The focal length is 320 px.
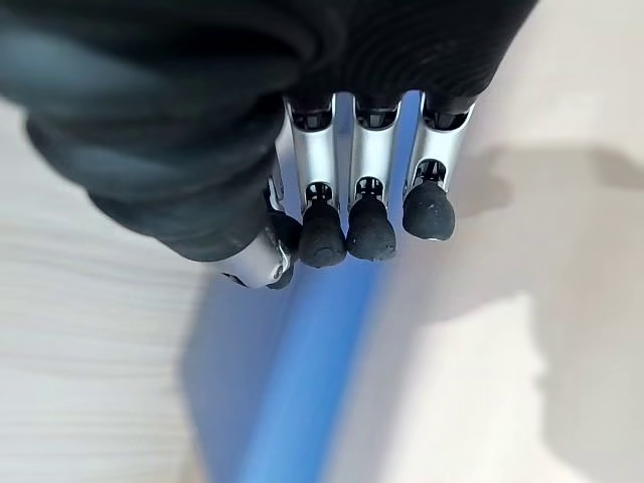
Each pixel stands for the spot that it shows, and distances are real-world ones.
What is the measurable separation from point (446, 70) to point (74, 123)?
0.067 m

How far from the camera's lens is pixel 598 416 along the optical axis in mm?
117

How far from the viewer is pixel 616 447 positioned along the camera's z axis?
11.1 cm

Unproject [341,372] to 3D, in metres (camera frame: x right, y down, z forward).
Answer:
(0.017, 0.055, 0.148)

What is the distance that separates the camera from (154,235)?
0.061m

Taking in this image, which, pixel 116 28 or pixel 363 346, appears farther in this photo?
pixel 363 346

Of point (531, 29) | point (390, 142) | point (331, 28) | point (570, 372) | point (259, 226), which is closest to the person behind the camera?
point (331, 28)

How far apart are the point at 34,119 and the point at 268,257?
53mm

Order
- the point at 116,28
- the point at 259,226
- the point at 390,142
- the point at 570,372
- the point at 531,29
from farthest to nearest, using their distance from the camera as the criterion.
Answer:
the point at 531,29 → the point at 570,372 → the point at 390,142 → the point at 259,226 → the point at 116,28

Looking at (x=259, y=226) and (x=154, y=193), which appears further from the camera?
(x=259, y=226)

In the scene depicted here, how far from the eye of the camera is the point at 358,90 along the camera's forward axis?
72 millimetres

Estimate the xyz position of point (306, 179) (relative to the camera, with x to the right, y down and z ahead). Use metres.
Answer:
(0.000, -0.025, 0.104)

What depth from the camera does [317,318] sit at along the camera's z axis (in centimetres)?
13.0

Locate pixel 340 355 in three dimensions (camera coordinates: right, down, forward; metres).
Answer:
(0.016, 0.046, 0.147)

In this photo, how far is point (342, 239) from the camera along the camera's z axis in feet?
0.321

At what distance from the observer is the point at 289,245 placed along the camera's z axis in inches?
3.80

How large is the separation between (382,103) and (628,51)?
0.430 feet

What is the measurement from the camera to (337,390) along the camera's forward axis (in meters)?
0.146

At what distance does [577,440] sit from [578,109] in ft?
0.463

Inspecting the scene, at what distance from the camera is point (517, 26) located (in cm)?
5.4

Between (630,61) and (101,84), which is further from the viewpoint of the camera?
(630,61)

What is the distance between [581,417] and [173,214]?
0.161m
